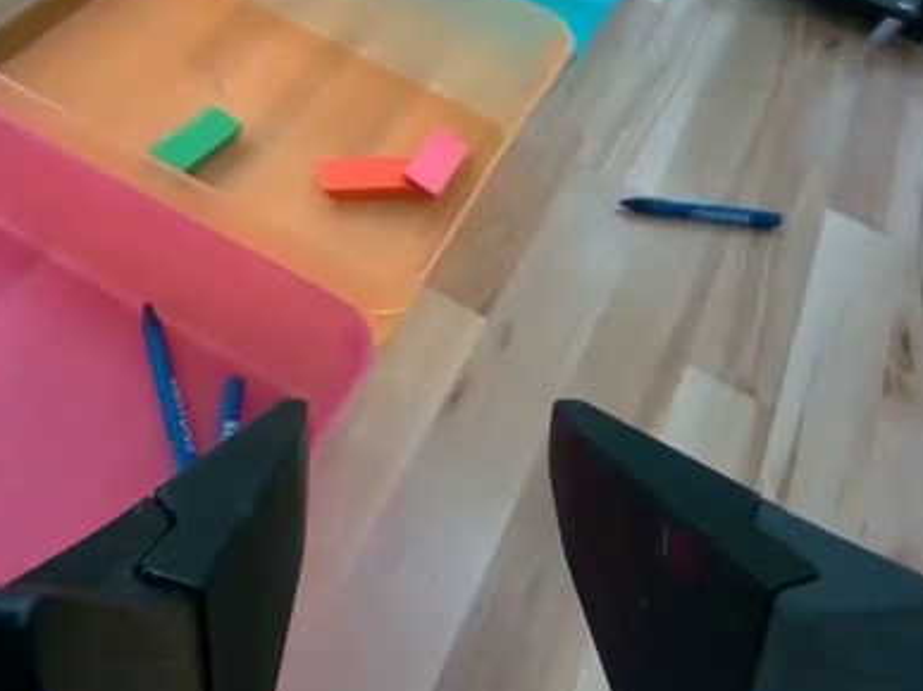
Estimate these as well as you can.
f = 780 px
Suppose the robot is aiming for the green eraser near [211, 129] but is positioned above the pink eraser near [440, 156] by mistake. To fix this, should it move left or right? Left.
Measuring horizontal pixel position from the image's left edge, is the green eraser near [211, 129] nearer to that edge than the orange block near [354, 177]? Yes.
